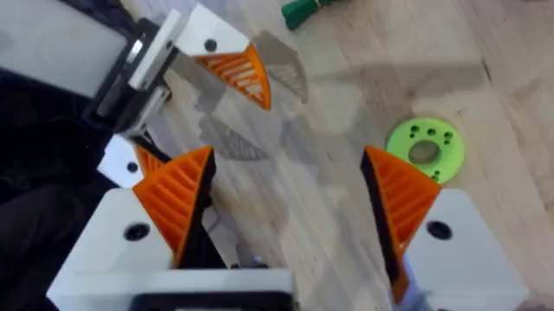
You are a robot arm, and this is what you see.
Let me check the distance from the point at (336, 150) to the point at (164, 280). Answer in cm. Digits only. 36.1
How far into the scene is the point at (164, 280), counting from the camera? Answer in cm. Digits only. 9.6
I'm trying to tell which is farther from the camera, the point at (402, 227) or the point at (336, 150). point at (336, 150)
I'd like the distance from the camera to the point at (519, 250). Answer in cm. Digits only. 41.6
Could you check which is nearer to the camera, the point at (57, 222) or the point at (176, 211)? point at (176, 211)
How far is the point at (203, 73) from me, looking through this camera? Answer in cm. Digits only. 45.2
